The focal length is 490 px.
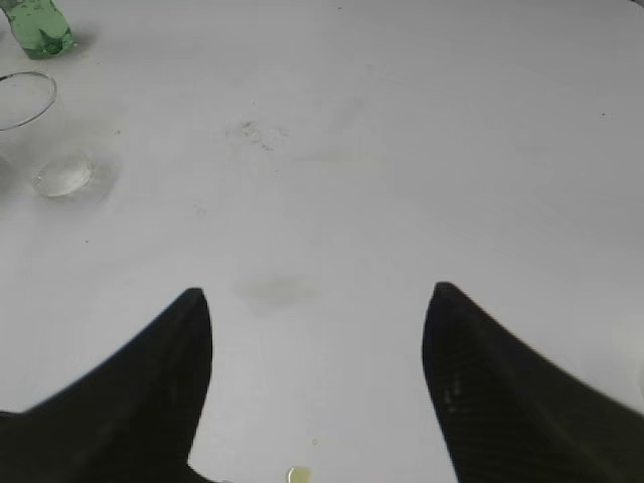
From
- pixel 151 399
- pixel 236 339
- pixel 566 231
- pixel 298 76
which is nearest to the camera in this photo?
pixel 151 399

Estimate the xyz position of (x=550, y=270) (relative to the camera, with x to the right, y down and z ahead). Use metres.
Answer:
(0.175, 0.036, 0.383)

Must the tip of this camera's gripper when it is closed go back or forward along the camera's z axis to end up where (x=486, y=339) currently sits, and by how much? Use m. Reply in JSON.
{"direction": "back", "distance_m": 0.028}

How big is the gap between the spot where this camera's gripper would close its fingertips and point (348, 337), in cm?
24.4

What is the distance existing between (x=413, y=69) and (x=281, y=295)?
0.985 feet

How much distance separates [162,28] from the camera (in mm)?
605

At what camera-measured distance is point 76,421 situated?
67mm

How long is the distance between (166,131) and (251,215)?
145mm

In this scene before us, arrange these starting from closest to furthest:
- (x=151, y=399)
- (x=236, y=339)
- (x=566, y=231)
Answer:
1. (x=151, y=399)
2. (x=236, y=339)
3. (x=566, y=231)

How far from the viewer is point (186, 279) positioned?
15.47 inches

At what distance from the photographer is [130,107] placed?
1.711 ft

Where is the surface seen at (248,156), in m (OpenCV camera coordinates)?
(-0.073, -0.064, 0.471)

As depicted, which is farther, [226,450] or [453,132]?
[453,132]

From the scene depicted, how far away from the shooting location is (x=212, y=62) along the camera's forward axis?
561mm

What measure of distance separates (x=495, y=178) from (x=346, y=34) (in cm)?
26.1

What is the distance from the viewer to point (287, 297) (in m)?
0.379

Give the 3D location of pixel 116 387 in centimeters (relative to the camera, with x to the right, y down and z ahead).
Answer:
(-3.2, 2.5, 7.6)

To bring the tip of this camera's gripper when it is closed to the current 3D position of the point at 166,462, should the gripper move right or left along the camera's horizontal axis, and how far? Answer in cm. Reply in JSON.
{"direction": "left", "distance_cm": 2.6}

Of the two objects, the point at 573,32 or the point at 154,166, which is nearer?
the point at 154,166

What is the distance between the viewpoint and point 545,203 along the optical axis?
420 millimetres

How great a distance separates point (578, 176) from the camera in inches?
17.19

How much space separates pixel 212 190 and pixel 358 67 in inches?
8.65

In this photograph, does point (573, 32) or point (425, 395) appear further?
point (573, 32)

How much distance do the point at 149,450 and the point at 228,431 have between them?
269mm

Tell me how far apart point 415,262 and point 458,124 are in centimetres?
16.7

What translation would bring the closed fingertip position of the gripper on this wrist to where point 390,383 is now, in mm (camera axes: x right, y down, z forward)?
(46, 84, 215)

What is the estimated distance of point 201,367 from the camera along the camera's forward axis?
0.108 meters
